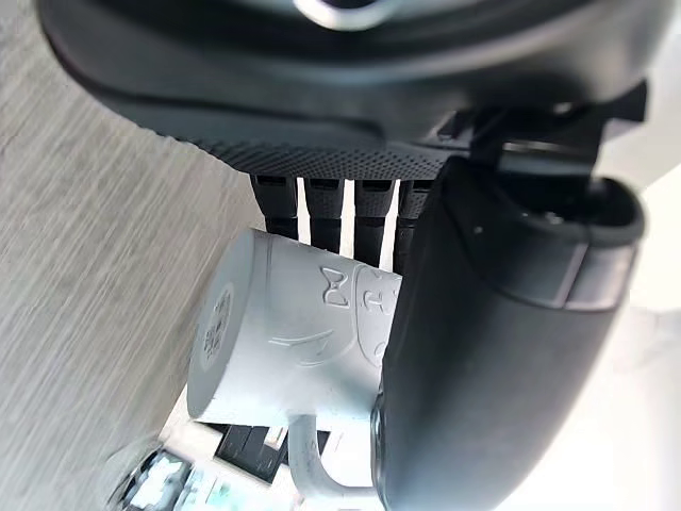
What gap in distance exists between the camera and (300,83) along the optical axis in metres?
0.045

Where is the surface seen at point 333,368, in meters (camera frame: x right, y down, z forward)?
(-0.007, 0.031, 0.100)

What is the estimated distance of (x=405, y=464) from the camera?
6.5cm

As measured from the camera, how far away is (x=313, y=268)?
0.365ft

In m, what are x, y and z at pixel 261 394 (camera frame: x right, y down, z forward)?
(-0.029, 0.038, 0.096)

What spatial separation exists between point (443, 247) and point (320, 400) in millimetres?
72

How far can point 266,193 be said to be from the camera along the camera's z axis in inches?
5.05

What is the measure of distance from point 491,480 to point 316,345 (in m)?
0.057

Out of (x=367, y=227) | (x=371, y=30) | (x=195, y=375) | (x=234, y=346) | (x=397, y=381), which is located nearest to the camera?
(x=371, y=30)

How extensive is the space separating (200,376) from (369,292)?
0.066 m

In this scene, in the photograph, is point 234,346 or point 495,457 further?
point 234,346

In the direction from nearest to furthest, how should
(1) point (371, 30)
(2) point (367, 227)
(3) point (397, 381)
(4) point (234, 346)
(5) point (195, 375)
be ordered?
(1) point (371, 30)
(3) point (397, 381)
(4) point (234, 346)
(5) point (195, 375)
(2) point (367, 227)

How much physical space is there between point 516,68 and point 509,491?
7.3 centimetres

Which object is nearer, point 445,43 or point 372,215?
point 445,43

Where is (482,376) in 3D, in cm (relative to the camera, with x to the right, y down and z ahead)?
(2.0, 1.7, 5.0)

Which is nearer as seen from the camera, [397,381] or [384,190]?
[397,381]

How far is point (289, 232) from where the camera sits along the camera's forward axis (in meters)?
0.153

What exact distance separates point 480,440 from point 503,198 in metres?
0.042

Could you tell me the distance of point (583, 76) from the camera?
0.043m

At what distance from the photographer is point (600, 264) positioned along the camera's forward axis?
0.135 feet

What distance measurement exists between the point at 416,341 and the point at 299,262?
62mm

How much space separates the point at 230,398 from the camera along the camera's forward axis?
0.095 metres

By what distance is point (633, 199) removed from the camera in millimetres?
48
